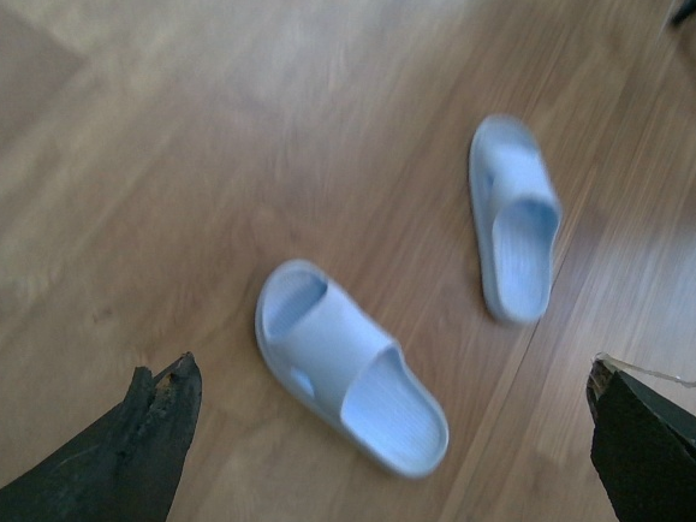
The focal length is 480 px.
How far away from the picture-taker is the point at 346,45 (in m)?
0.558

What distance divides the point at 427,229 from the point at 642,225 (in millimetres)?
326

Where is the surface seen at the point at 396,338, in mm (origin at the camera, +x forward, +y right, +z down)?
(491, 49, 80)

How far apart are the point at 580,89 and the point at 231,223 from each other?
1.693ft

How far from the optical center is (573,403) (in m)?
0.541

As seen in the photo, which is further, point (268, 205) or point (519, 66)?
point (519, 66)

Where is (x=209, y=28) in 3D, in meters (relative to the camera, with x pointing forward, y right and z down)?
(0.509, -0.146, -0.246)

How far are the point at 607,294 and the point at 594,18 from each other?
0.418 m

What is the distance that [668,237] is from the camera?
65.1cm

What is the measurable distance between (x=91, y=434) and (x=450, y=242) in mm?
493

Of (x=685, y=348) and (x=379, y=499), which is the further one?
(x=685, y=348)

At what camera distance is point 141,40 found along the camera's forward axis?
483 mm

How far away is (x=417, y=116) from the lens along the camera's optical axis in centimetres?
56.5

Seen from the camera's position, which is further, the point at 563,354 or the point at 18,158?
the point at 563,354

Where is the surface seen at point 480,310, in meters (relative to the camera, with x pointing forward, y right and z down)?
(0.530, 0.146, 0.055)

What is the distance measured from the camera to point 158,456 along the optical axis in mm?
81

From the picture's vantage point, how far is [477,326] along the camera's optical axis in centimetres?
52.5

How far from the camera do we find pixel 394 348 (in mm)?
438

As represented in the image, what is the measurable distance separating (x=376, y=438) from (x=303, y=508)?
9.1 centimetres

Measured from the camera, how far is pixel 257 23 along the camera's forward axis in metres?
0.528

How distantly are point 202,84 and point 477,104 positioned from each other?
0.327 m
